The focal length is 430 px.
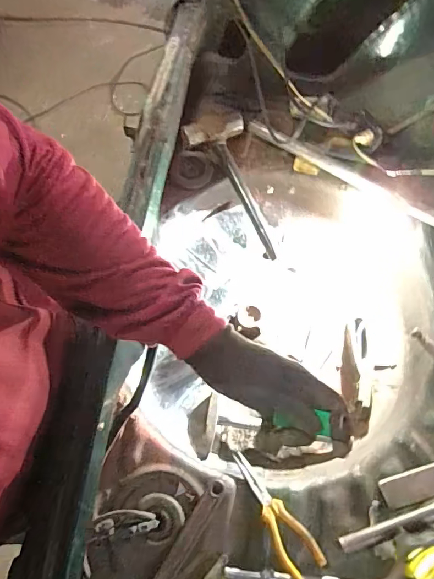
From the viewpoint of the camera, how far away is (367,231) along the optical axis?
0.933 meters

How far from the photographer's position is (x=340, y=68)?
3.164ft

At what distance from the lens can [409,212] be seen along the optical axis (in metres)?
0.878

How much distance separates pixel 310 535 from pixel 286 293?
53.6 cm

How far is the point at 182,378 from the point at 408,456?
0.430 metres

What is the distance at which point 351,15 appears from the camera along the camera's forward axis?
0.889 m

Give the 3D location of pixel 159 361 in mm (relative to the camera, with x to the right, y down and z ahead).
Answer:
(-123, 155, 900)

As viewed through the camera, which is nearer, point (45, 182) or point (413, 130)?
point (45, 182)

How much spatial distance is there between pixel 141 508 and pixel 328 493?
300 millimetres

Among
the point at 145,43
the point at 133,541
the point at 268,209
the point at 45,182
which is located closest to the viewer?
the point at 45,182

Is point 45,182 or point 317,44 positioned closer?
point 45,182

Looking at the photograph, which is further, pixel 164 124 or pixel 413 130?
pixel 413 130

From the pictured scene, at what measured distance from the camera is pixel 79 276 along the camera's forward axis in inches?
15.64

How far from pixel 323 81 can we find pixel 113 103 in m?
1.484

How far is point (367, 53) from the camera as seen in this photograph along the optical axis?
92.4 cm

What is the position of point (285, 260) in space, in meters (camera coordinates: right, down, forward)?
(0.163, -0.067, 1.034)

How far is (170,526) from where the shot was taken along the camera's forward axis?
2.116ft

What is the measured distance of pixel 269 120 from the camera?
101.8cm

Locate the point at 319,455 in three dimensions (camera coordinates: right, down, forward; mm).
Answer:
(196, 320, 811)

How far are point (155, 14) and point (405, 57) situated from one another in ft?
6.755

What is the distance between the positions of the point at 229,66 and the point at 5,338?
2.823 ft

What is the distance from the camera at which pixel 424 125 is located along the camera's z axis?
0.867 metres

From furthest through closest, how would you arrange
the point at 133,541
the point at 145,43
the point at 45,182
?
the point at 145,43, the point at 133,541, the point at 45,182
